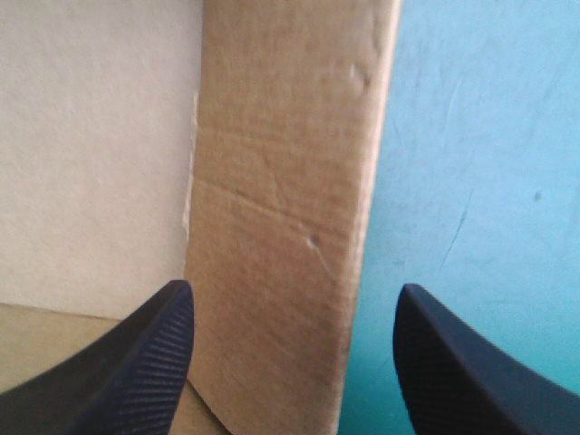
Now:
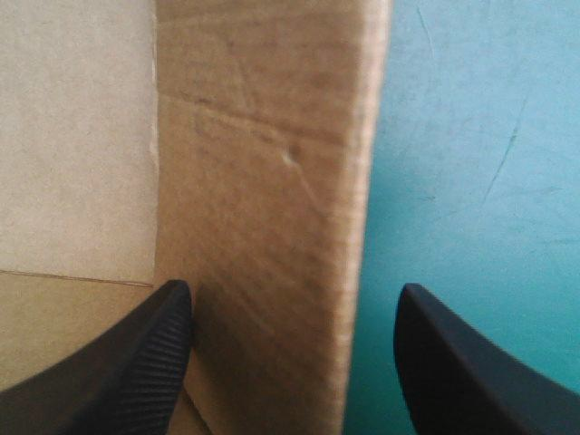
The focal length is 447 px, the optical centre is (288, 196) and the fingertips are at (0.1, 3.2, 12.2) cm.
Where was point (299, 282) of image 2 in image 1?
[315, 322]
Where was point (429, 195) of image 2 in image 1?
[400, 260]
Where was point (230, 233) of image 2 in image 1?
[260, 288]
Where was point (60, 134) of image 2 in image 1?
[114, 201]
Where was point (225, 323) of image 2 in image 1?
[253, 352]
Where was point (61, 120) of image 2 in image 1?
[116, 191]
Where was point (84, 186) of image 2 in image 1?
[130, 243]
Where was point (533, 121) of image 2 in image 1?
[477, 208]
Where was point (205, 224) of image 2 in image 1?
[237, 281]
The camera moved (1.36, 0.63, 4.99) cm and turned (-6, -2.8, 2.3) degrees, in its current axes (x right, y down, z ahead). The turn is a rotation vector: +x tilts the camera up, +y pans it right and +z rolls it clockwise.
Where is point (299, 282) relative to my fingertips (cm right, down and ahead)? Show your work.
Match in image 1: (315, 322)
Lens distortion: small
Without the rotation = (315, 322) rotated by (6, 2.8, -2.3) degrees = (340, 272)
Disparity in x = 340 − 299 = 41 px
Pixels from centre = 340 − 288 = 52 px
Depth = (focal length × move right − pixels from centre × move ahead) / disparity = (447 × 1.36 − 52 × 4.99) / 41 = (607.92 − 259.48) / 41 = 348.44 / 41 = 8.5 cm
Right of the camera = (x − centre x) × depth / focal length = (299 − 288) × 8.5 / 447 = 0.2 cm
Down from the camera = (y − centre y) × depth / focal length = (282 − 196) × 8.5 / 447 = 1.6 cm
From the fingertips = (right, down, depth) − fingertips = (0.2, 1.6, 8.5) − (0.1, 3.2, 12.2) = (0.1, -1.6, -3.7) cm
Would the fingertips close on that exact spot? no
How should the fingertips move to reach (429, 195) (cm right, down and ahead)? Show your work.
Match in image 1: (400, 260)
Lens distortion: small, but the shift is too small to rely on once the turn is undone
Estimated depth ≈ 17.5 cm
Right of the camera = (x − centre x) × depth / focal length = (429 − 288) × 17.5 / 447 = 5.5 cm
Down from the camera = (y − centre y) × depth / focal length = (195 − 196) × 17.5 / 447 = 0.0 cm
From the fingertips = (right, down, depth) − fingertips = (5.5, 0.0, 17.5) − (0.1, 3.2, 12.2) = (5.4, -3.2, 5.3) cm
Would the fingertips close on that exact spot? no
